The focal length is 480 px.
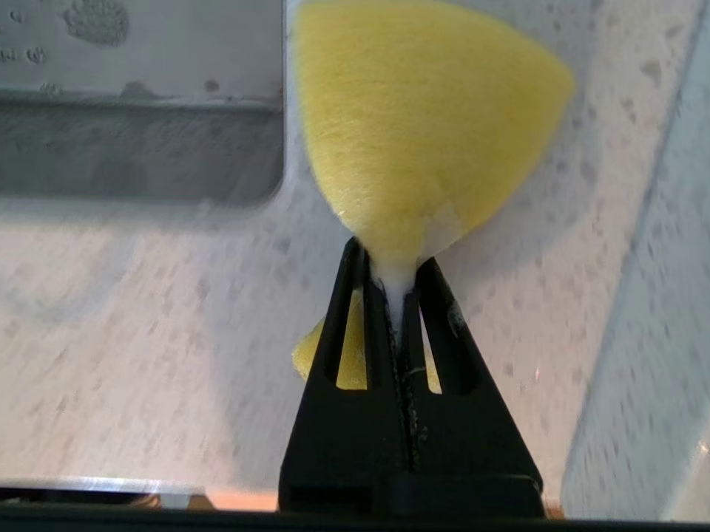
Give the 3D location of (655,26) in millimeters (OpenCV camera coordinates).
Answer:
(80, -64, 128)

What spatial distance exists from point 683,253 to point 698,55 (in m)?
0.05

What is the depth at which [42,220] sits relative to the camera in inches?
5.33

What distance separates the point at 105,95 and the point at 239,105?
44 mm

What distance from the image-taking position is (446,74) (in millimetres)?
100

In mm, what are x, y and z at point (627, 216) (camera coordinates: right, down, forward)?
(81, -15, 144)

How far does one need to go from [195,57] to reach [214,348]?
9.0 cm

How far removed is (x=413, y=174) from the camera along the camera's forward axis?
104 millimetres

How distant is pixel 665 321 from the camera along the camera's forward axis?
134 mm

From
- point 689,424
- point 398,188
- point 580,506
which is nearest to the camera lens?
point 398,188

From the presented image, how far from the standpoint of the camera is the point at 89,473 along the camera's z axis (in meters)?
0.17

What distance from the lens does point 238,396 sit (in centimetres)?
15.8

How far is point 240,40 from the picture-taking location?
0.454 feet

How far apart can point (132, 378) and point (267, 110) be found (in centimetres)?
9.7

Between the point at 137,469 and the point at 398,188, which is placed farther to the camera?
the point at 137,469

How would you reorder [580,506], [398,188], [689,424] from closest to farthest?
1. [398,188]
2. [689,424]
3. [580,506]

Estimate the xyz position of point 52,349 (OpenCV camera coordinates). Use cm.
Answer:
(-9.8, 2.7, 14.7)

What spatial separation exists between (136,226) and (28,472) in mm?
104

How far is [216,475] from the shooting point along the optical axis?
0.17 m

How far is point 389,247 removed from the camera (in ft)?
0.35

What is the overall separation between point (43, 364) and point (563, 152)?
174 mm

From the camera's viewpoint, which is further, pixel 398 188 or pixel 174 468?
pixel 174 468

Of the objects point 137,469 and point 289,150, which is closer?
point 289,150
